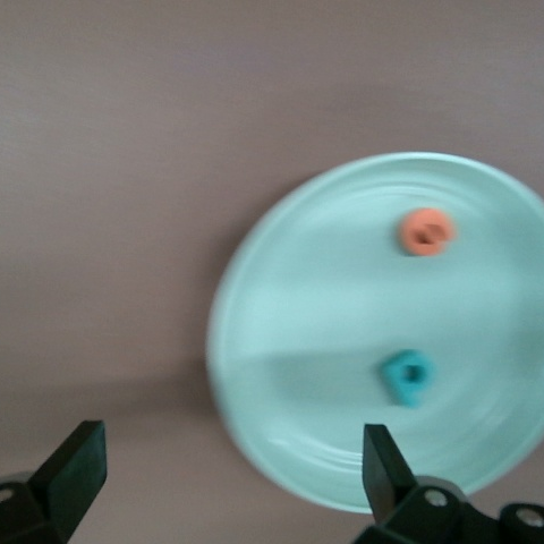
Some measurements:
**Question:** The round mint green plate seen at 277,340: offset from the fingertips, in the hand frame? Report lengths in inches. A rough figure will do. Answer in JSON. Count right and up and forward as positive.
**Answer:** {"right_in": 1, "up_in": 1, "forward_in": 3}

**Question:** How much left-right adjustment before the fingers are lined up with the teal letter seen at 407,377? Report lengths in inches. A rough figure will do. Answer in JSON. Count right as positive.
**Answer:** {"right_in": 4}

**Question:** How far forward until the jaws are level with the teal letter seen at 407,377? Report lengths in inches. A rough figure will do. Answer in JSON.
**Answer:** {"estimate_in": 3}

